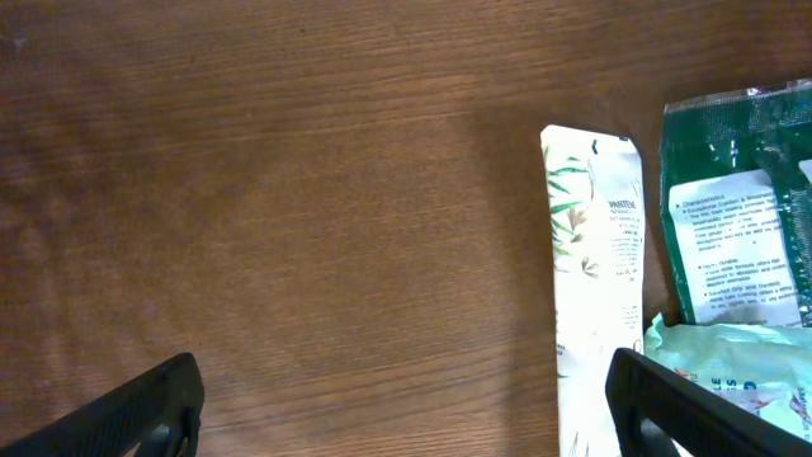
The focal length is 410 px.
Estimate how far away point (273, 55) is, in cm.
24.5
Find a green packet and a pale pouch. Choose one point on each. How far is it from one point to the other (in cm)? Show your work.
Green packet: pixel (737, 133), depth ~ 22.2 cm
Pale pouch: pixel (590, 159), depth ~ 20.3 cm
Difference across the image ~ 9.1 cm
Depth difference = 22.2 - 20.3 = 1.9 cm
Total distance = sqrt(difference across the image**2 + depth difference**2) = sqrt(9.1**2 + 1.9**2) = 9.3 cm
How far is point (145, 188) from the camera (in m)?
0.242
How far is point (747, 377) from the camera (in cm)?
19.5
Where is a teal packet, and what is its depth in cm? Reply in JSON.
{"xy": [749, 361], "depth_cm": 19.9}
